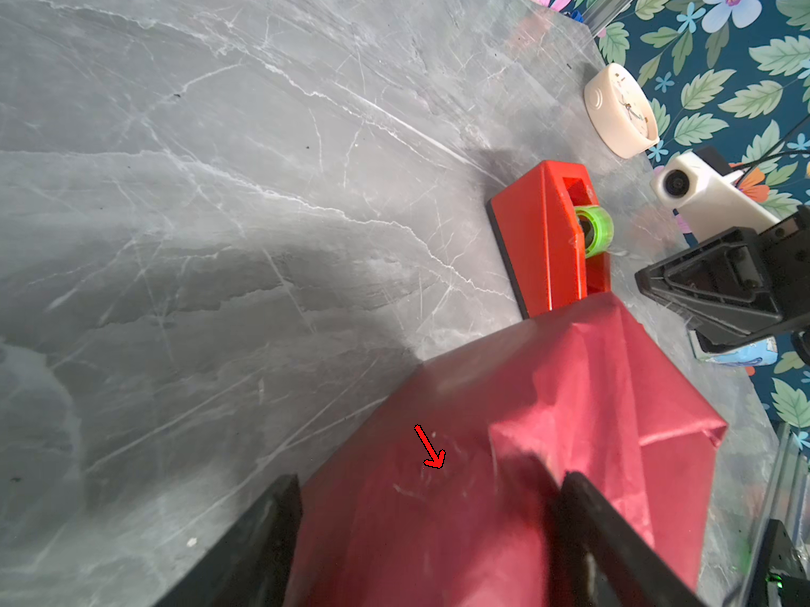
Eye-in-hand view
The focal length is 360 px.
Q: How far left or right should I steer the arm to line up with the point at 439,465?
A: right: 0.1 in
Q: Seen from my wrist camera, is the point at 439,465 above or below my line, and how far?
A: up: 0.3 in
